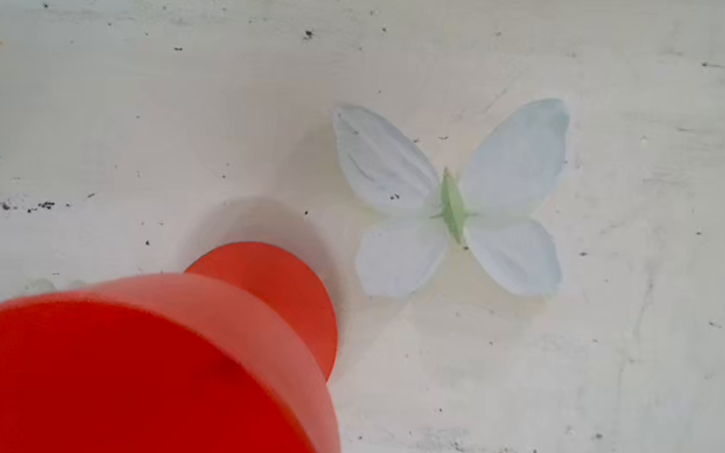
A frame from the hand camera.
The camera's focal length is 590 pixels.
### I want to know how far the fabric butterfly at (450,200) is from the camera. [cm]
Around 26.1 cm.

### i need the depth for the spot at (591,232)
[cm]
Looks like 25.5 cm.

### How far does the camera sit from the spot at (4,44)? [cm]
Maybe 28.3 cm.

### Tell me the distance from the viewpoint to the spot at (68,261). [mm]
It's about 273 mm away.

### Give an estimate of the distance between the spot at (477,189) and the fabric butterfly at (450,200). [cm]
About 1.3 cm.

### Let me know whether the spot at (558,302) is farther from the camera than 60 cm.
nope

